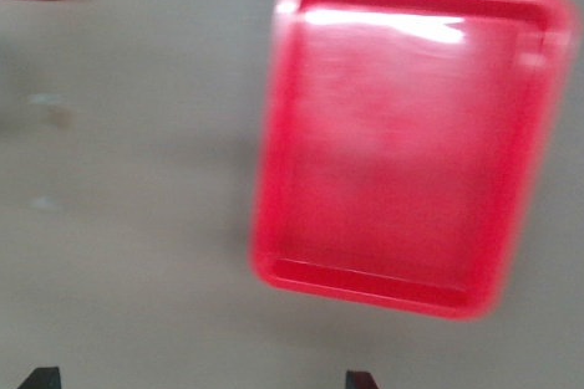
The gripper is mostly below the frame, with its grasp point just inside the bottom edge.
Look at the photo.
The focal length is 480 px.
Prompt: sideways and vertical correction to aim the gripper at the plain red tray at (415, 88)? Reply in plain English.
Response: 19.2 centimeters to the right and 14.0 centimeters up, then it's aligned.

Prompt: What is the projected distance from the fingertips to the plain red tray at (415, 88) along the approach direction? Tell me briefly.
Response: Roughly 34.0 centimeters ahead of the tips.

